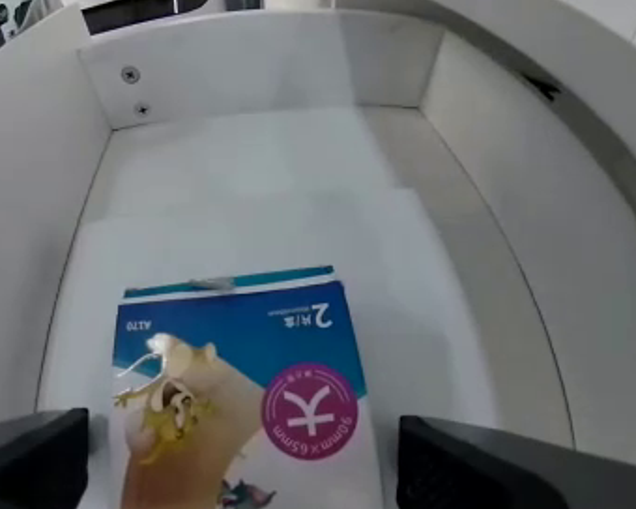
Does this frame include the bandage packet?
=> yes
